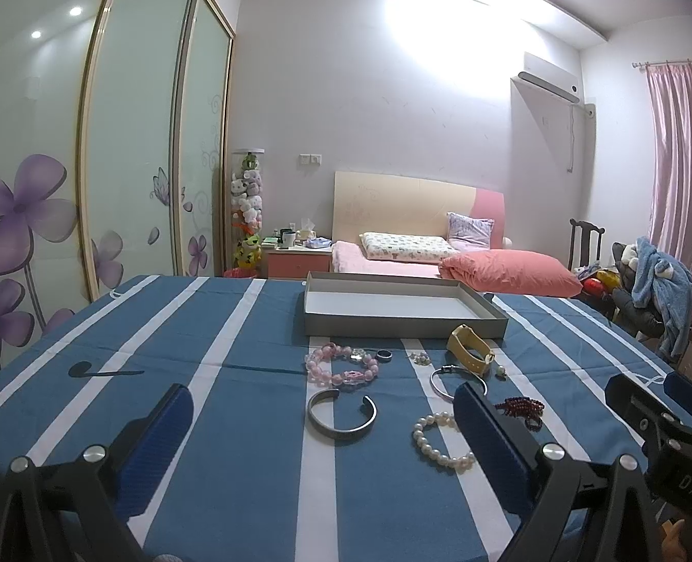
Checking: how far is the spot at pixel 525,65 from my camera right now (metres)?
2.04 m

How far apart are the spot at pixel 337,136 and the spot at pixel 162,351 in real space, point to point (metres)?
2.29 m

Tell me if the spot at pixel 337,136 is nearer to the camera than 3 m. Answer yes or no.
yes

depth from camera for the spot at pixel 162,351
Use metres.
0.36 m

Estimate the camera's range to the spot at pixel 169,119. Use metres.
1.31 m

So how far away from us is the spot at pixel 419,546 in this picture (metres)?
0.15 m

Judge whether the spot at pixel 338,219 lies more than 1.5 m away from the camera. Answer yes or no.
yes

